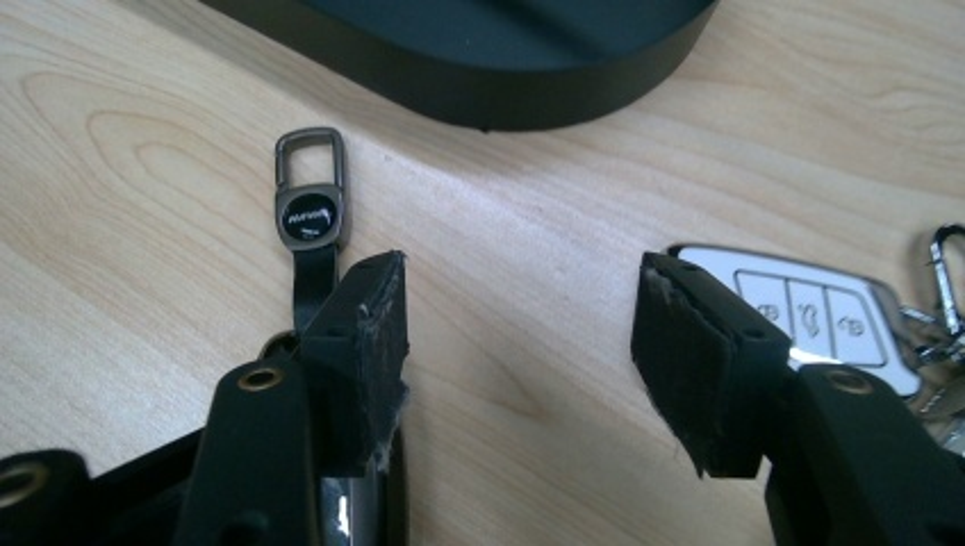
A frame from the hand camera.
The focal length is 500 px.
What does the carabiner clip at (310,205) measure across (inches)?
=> 0.9 inches
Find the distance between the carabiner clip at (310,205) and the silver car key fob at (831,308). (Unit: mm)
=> 146 millimeters
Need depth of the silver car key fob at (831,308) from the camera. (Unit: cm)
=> 13.0 centimeters
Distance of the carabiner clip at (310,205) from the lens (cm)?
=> 14.5 centimeters
